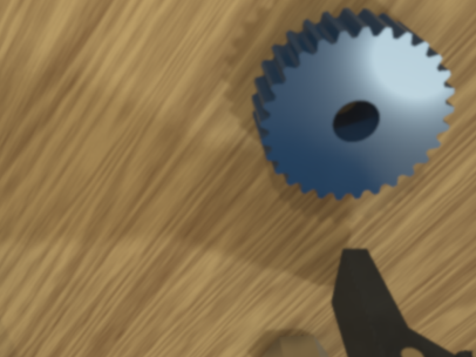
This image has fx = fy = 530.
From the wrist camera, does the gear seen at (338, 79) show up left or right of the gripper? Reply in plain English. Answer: Compared with the jaws, the gear seen at (338, 79) is off to the right.
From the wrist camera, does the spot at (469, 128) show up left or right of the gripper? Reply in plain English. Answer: Compared with the jaws, the spot at (469, 128) is off to the right.
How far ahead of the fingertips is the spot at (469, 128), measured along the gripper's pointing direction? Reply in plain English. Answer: To be level with the spot at (469, 128), the gripper must still advance 0.008 m.
